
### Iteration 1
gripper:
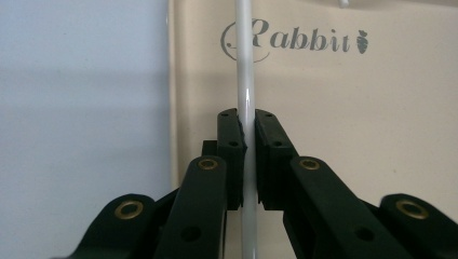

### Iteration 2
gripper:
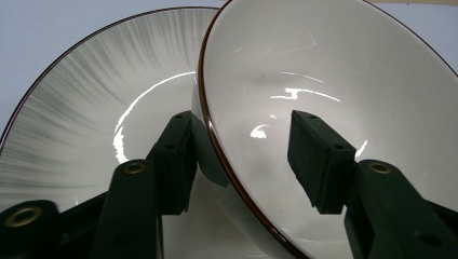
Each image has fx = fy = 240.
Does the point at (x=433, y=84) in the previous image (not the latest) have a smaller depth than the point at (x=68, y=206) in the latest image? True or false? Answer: False.
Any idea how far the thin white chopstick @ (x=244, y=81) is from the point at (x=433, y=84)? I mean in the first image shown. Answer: 14 centimeters.
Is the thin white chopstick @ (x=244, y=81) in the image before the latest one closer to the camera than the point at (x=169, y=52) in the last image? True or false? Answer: True.
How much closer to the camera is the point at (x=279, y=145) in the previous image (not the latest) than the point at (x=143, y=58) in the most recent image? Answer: 6 centimeters.
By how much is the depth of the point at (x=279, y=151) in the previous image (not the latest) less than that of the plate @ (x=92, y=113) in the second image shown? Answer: 4 centimeters.
